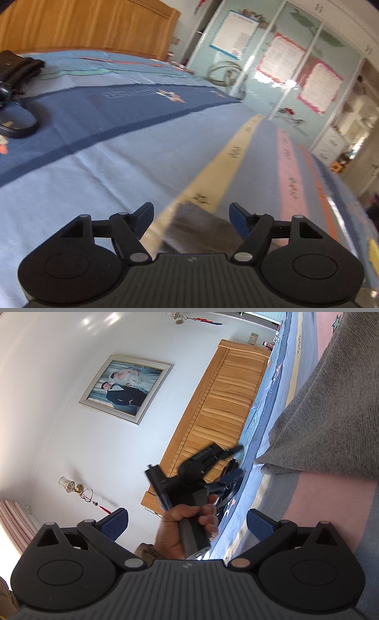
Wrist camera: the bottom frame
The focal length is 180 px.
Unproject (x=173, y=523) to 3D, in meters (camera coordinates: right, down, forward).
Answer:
(-0.025, 0.091, 0.279)

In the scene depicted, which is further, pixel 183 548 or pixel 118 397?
pixel 118 397

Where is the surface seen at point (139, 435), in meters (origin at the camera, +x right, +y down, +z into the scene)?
(-0.478, -0.291, 1.679)

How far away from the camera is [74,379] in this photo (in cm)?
181.8

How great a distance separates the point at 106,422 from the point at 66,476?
0.762m

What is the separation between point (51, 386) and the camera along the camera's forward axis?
1528mm

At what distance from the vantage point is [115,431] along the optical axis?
1.711 metres

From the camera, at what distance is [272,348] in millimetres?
1454

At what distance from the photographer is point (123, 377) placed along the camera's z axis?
1816mm

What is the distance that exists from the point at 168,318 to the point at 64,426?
2.038 metres

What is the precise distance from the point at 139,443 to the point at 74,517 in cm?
107.8

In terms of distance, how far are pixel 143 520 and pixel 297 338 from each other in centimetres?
166.7

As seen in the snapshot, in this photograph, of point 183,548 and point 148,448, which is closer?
point 183,548

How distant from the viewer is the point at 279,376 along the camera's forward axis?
59.0 centimetres

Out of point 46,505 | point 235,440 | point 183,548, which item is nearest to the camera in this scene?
point 183,548

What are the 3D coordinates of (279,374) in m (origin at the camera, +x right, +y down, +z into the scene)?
(0.368, -0.373, 0.604)

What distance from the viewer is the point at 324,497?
120 millimetres

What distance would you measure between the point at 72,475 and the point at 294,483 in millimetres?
2040

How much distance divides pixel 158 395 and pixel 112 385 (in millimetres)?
625

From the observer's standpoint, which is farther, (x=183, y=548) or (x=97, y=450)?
(x=97, y=450)

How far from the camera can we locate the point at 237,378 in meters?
1.456

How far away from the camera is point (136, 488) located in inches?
63.37

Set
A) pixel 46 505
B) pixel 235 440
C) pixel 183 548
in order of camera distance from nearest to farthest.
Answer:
1. pixel 183 548
2. pixel 235 440
3. pixel 46 505
